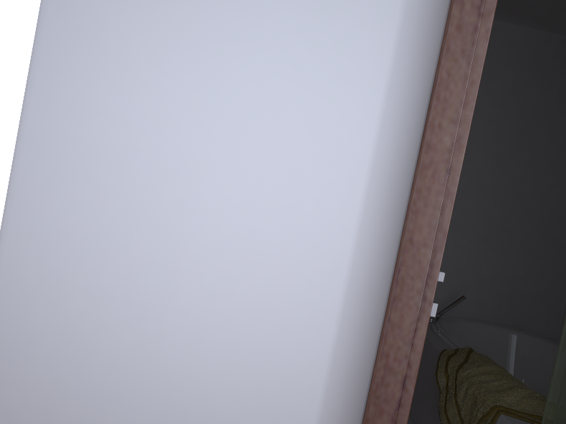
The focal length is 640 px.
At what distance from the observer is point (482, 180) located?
3941mm

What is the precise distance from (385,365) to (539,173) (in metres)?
3.15

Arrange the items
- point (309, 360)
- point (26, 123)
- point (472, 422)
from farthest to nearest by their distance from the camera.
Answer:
1. point (472, 422)
2. point (309, 360)
3. point (26, 123)

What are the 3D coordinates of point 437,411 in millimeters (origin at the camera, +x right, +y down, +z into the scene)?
(743, 959, 3090)

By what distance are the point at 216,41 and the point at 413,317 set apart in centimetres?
63

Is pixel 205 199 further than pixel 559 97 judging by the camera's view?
No

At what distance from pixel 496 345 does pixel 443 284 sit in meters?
0.47

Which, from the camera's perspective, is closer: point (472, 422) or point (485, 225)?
point (472, 422)

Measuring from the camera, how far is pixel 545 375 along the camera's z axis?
371cm

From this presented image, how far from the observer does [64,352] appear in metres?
1.21

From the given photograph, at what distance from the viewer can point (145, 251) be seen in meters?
1.20

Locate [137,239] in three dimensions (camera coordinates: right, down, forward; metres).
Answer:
(-0.27, 0.05, 1.20)

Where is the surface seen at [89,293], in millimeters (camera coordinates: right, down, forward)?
(-362, 152, 1199)

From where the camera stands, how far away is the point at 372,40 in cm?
119

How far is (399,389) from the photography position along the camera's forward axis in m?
1.21

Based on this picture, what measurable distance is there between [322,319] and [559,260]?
3.26 meters

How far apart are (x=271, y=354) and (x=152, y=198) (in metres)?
0.37

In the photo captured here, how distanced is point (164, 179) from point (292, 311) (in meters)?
0.35

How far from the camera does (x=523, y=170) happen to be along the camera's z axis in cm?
395

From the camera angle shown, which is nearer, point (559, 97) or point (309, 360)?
point (309, 360)

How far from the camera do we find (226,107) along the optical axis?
1.18m

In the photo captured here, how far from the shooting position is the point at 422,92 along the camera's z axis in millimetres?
1203

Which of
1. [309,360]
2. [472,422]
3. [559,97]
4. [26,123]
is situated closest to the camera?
[26,123]
